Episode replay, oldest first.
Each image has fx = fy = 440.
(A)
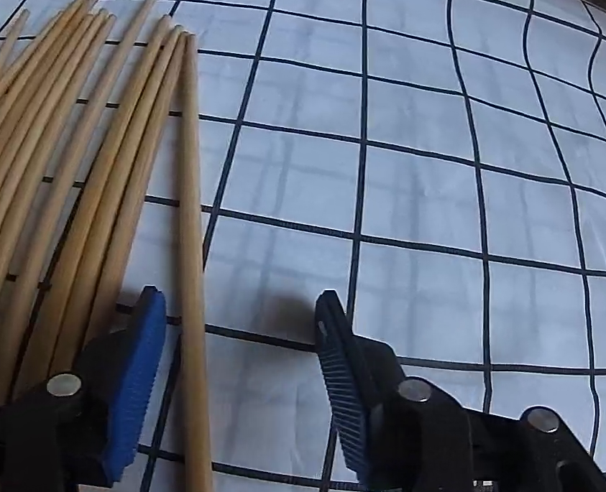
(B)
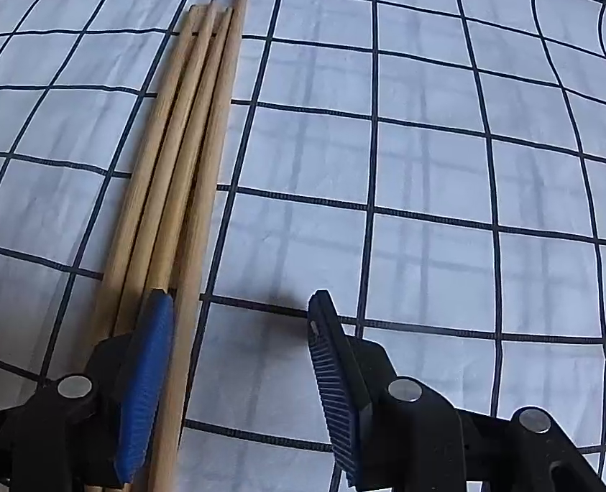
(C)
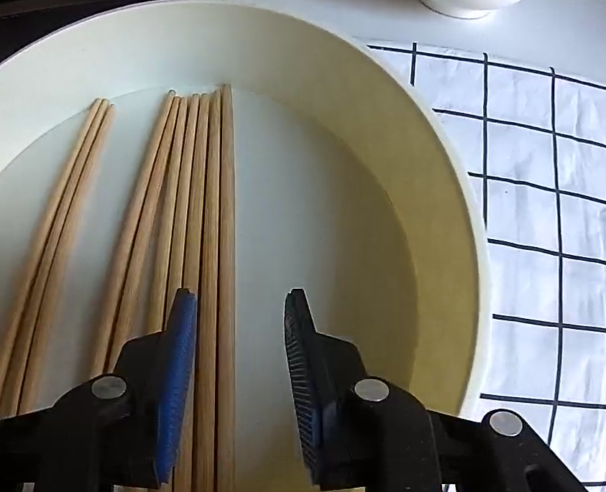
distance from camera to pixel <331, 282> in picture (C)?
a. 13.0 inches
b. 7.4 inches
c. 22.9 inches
b

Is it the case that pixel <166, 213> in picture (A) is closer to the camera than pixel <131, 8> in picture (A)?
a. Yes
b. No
a

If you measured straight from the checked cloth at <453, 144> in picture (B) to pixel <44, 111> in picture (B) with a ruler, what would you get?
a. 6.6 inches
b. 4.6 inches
a

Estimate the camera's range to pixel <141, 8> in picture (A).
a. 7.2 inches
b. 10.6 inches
a

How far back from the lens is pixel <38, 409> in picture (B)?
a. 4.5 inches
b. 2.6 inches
b

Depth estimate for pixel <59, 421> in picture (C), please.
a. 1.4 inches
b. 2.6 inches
b

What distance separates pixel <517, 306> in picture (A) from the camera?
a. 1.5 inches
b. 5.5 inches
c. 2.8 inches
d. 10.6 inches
b

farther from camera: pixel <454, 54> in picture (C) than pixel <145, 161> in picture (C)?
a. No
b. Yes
b

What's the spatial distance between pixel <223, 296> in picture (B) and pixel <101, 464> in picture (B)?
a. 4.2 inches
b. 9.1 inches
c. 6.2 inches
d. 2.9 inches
d

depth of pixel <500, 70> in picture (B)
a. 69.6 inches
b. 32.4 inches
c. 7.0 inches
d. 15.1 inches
c

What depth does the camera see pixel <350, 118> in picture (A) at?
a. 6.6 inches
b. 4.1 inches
a

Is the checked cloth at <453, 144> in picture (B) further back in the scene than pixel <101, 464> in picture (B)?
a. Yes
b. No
a

